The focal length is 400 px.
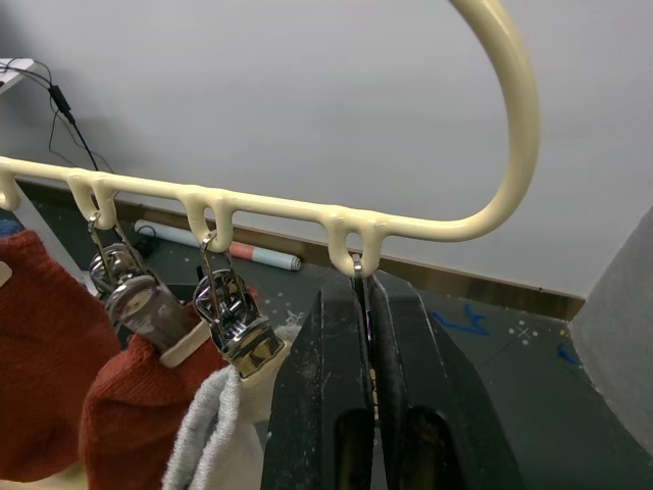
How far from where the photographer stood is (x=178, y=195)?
0.371 feet

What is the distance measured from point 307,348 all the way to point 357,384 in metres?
0.01

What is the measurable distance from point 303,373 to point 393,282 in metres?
0.03

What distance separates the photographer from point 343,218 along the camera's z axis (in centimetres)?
9.5

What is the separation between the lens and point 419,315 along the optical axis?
0.251 feet

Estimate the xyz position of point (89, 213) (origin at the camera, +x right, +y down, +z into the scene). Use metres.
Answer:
(-0.077, -0.010, 0.128)

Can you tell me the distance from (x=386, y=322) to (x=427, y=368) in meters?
0.01

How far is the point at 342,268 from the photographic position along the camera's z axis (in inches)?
3.88

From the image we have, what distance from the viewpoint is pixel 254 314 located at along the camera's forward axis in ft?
0.40

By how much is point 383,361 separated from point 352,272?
0.03m

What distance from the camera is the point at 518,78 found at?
0.07 m

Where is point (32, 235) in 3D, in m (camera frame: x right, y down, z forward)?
(-0.147, -0.004, 0.196)

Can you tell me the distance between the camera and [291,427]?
0.06 meters

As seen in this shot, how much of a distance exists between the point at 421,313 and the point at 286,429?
0.110 ft

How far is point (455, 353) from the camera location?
2.72 inches

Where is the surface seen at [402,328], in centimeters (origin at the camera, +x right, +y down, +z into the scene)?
(1.4, 1.6, 7.3)

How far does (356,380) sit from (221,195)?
67mm

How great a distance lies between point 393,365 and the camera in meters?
0.07
